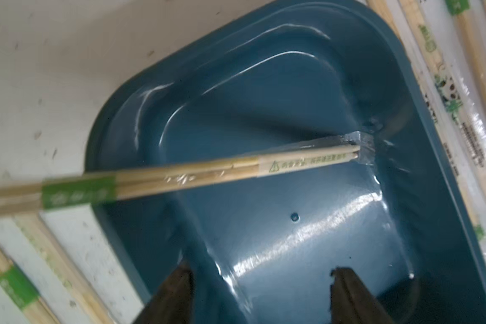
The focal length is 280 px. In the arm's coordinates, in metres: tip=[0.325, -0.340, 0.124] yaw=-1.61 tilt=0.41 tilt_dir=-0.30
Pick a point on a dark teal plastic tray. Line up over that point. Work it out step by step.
Dark teal plastic tray: at (302, 73)
Spot straight below the gripper: (247, 187)
Error right in the picture ≈ 0.038 m
Error up in the picture ≈ 0.074 m
Picture right, in the arm's axes = (cos(yaw), sin(yaw)) = (cos(-1.61), sin(-1.61)) = (-0.039, -0.999)
Picture up, in the arm's axes = (-sin(yaw), cos(yaw)) = (0.999, -0.039)
Move = error right · picture right + error up · picture up = 0.038 · (-0.039, -0.999) + 0.074 · (0.999, -0.039) = (0.072, -0.041) m
Goal = tip + move = (0.325, -0.340) + (0.072, -0.041) = (0.397, -0.381) m
Distance to move = √(0.072² + (-0.041)²) = 0.083 m
Lined up to begin with (within 0.02 m)? 0.083 ≥ 0.02, so no
